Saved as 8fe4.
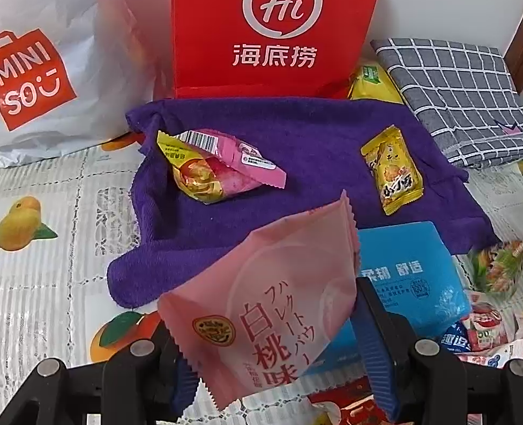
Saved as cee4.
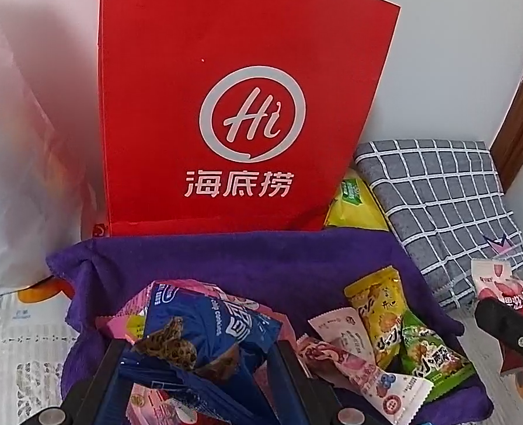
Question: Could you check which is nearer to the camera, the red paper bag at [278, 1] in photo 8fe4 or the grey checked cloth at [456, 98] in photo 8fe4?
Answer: The red paper bag

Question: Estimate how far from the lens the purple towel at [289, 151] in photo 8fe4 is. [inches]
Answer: 14.4 inches

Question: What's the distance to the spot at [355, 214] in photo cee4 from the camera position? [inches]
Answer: 16.0 inches

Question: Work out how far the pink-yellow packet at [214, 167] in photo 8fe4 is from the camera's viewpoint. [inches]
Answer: 10.6 inches

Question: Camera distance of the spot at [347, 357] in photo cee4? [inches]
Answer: 10.2 inches

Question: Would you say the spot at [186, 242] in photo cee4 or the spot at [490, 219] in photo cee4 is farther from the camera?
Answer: The spot at [490, 219] in photo cee4

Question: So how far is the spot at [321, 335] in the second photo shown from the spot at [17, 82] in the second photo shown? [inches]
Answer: 12.5 inches

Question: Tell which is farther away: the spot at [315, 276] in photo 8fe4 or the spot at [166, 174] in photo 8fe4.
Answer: The spot at [166, 174] in photo 8fe4

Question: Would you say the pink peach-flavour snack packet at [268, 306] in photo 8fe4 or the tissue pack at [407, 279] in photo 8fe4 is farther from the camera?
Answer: The tissue pack

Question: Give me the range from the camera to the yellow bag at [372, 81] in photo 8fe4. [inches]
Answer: 16.5 inches

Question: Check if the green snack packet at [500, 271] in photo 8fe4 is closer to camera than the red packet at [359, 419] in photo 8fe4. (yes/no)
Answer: No

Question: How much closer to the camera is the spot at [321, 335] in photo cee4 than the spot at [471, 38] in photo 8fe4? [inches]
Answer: 7.0 inches

